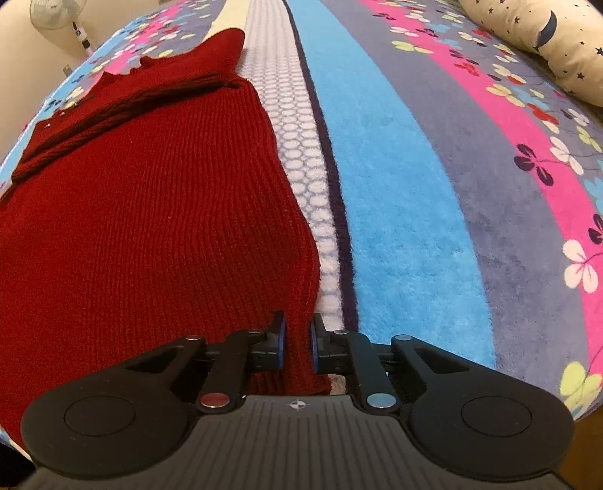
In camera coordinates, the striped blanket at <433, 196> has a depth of 9 inches.
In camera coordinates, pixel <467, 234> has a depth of 8 inches.
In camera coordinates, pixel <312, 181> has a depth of 9 inches.
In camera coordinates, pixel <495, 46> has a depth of 18 inches.
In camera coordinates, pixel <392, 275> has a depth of 8 inches.
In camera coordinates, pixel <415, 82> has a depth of 13 inches.
